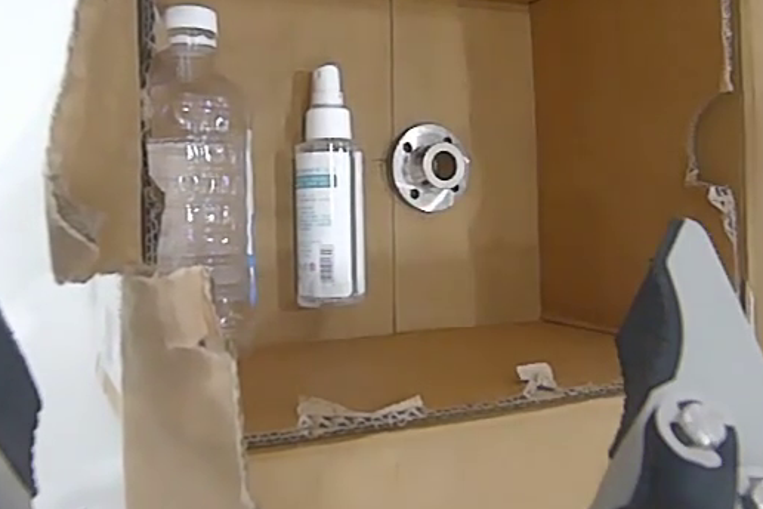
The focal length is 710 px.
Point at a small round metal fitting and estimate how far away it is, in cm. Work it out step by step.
Pixel: (433, 164)
Edge pixels: (430, 123), (430, 213)
Apparent size = 213 - 123 = 90 px
True size ≈ 5.8 cm
Depth = focal length · true size / apparent size = 710 · 5.8 / 90 = 45.8 cm
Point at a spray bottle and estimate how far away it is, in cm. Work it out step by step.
Pixel: (331, 196)
Edge pixels: (327, 62), (330, 305)
Apparent size = √((330 - 327)² + (305 - 62)²) = 243 px
True size ≈ 14.1 cm
Depth = focal length · true size / apparent size = 710 · 14.1 / 243 = 41.2 cm
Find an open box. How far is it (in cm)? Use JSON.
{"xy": [425, 500], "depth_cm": 26.5}
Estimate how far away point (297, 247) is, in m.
0.412
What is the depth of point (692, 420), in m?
0.085
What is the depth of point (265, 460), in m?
0.248
